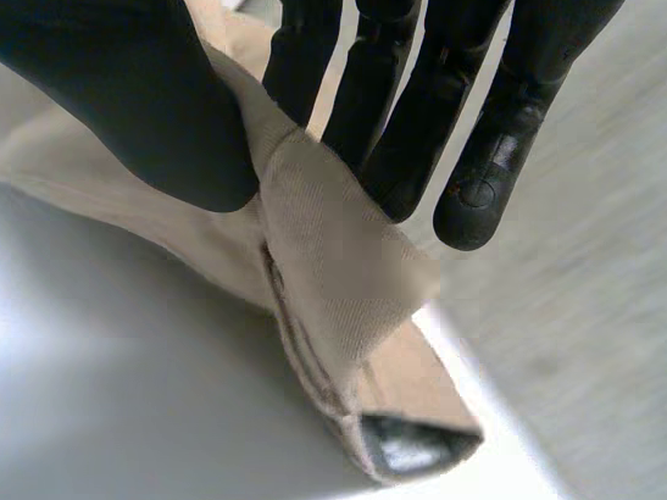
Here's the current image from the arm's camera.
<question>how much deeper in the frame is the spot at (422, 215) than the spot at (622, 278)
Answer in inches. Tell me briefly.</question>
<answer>The spot at (422, 215) sits 4.9 in further back.</answer>
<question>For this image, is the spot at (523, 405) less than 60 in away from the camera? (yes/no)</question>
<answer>yes</answer>
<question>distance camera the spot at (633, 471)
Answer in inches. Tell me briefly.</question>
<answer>It's roughly 21.0 in from the lens.</answer>
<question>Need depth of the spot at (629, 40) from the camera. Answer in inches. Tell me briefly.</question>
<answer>Approximately 22.1 in.</answer>
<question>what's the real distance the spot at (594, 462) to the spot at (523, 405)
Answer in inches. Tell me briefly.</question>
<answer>Just about 3.6 in.</answer>
